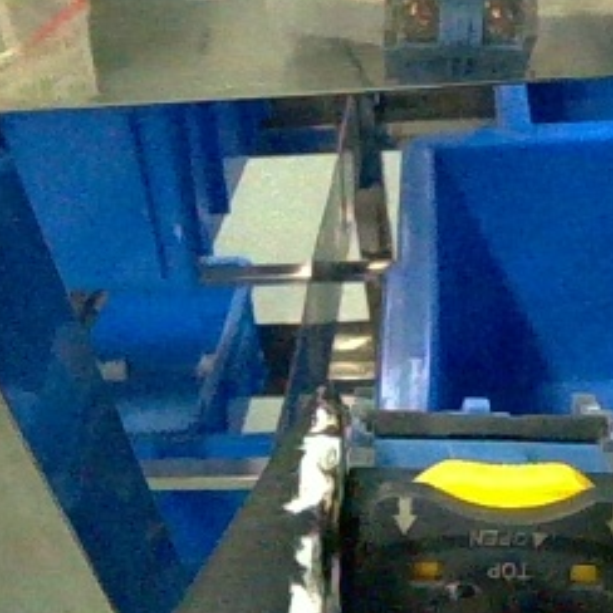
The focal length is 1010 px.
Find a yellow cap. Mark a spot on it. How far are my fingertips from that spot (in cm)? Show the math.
Where the fingertips would meet: at (493, 417), depth ≈ 10.0 cm
Yellow cap: at (496, 493), depth ≈ 8.8 cm
Forward = object depth - fingertip depth = 8.8 - 10.0 = -1.2 cm
Right of the fingertips ≈ -0.1 cm
Down from the fingertips ≈ 0.4 cm
Straight-line distance = √(forward² + right² + down²) = √((-1.2)² + (-0.1)² + 0.4²) = 1.3 cm
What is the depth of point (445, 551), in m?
0.08
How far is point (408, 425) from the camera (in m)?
0.10
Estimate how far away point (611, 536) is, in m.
0.09
